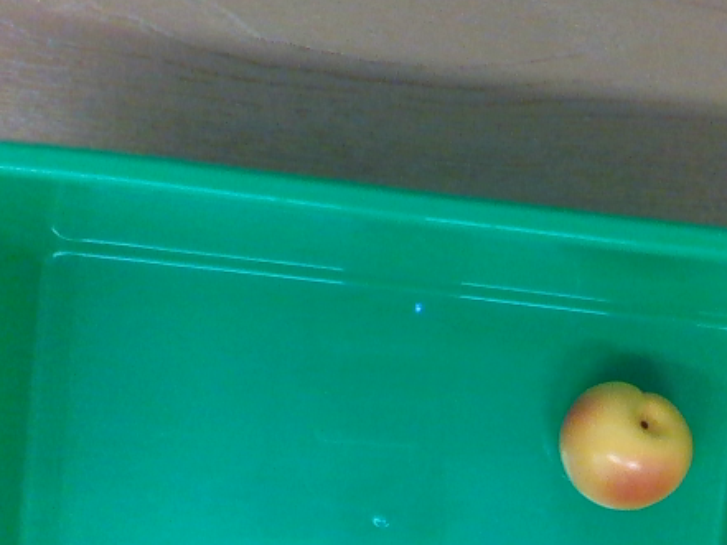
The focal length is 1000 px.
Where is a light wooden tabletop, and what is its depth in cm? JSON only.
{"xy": [449, 53], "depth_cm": 48.9}
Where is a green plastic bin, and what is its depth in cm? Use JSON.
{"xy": [399, 201], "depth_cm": 36.6}
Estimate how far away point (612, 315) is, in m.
0.503
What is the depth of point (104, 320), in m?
0.486
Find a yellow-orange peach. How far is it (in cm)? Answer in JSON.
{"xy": [625, 445], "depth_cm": 45.4}
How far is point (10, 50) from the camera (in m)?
0.475
